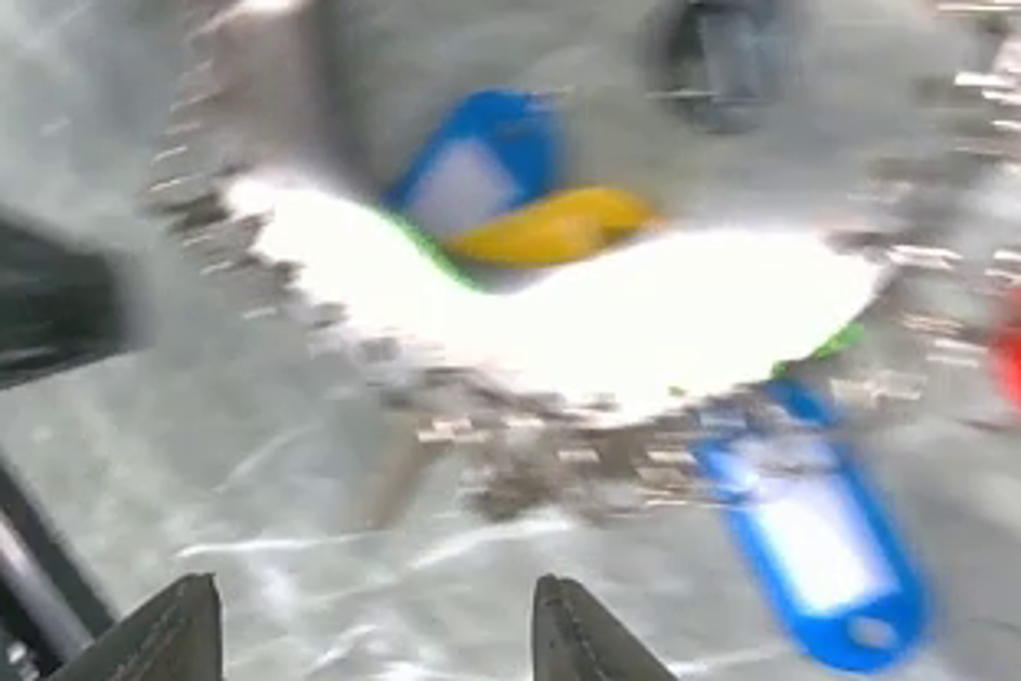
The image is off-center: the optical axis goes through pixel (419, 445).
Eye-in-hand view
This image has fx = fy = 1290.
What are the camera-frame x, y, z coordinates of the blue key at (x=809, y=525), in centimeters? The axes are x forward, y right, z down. (20.1, 6.1, 1.3)
